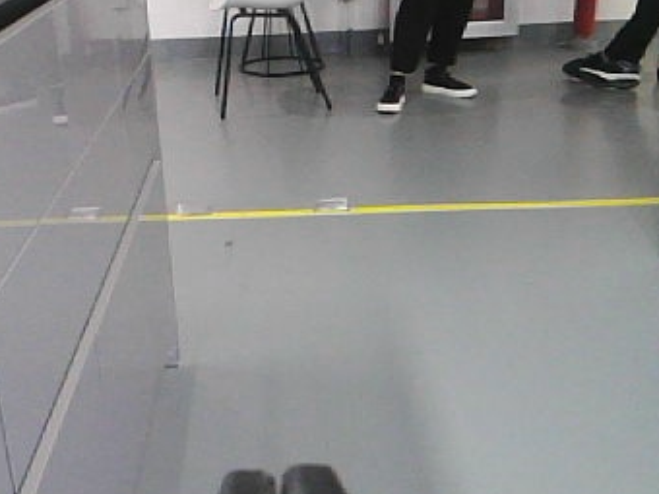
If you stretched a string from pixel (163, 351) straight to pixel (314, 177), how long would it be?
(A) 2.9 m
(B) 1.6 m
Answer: B
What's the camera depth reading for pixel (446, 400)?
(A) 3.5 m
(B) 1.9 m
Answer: B
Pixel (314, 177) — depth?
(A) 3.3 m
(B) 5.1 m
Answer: A
